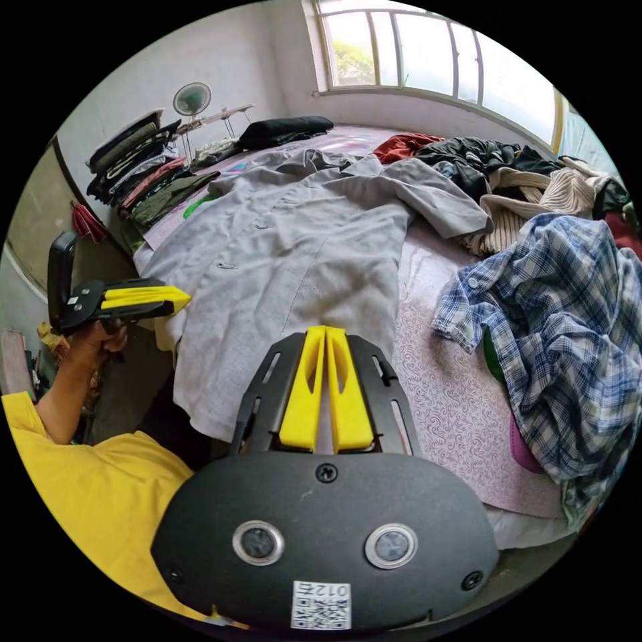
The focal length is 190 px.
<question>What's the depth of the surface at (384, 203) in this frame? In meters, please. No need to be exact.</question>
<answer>I'd say 0.27 meters.</answer>
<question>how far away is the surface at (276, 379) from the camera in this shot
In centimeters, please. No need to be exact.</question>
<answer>It's 8 centimeters away.</answer>
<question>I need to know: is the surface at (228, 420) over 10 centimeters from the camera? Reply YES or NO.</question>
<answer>YES</answer>
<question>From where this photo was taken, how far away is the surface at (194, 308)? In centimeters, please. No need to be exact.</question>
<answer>Depth: 20 centimeters.</answer>
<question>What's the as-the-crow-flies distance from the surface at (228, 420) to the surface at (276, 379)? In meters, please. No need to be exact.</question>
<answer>Approximately 0.10 meters.</answer>
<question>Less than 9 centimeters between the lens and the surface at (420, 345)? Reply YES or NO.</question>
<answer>NO</answer>
